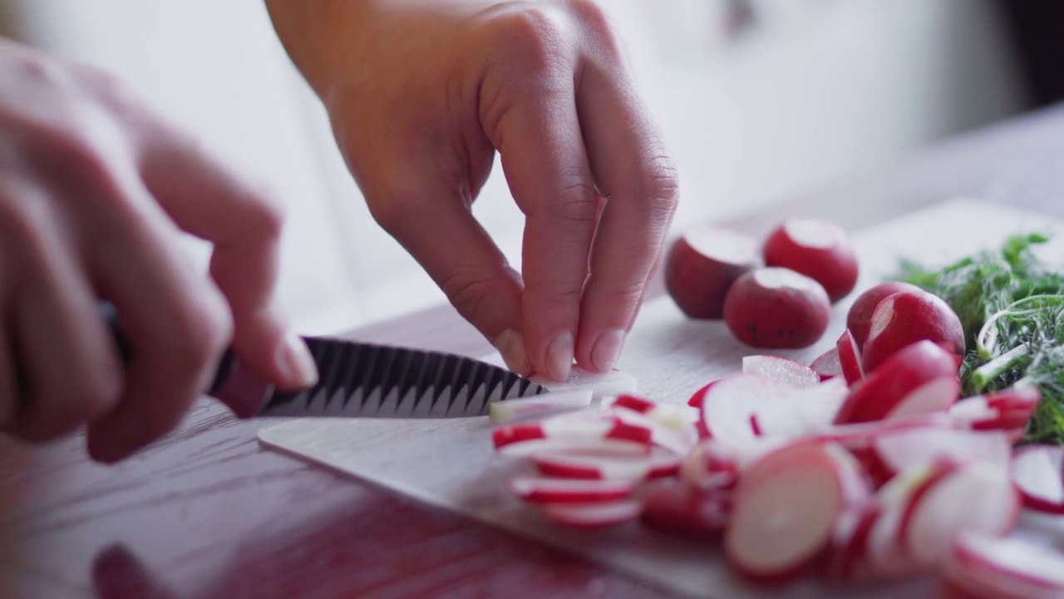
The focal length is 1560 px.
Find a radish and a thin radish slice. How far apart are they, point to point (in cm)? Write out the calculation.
Radish: at (790, 510), depth ≈ 38.2 cm
Thin radish slice: at (608, 466), depth ≈ 42.5 cm
Gap across the image ≈ 4.3 cm
Depth gap = 42.5 − 38.2 = 4.3 cm
Distance = √(gap across the image² + depth gap²) = √(4.3² + 4.3²) = 6.1 cm
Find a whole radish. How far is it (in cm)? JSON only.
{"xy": [777, 309], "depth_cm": 54.0}
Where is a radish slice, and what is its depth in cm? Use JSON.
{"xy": [573, 435], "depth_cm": 43.8}
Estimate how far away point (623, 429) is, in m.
0.433
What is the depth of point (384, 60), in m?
0.535
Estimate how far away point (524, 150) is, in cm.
50.4
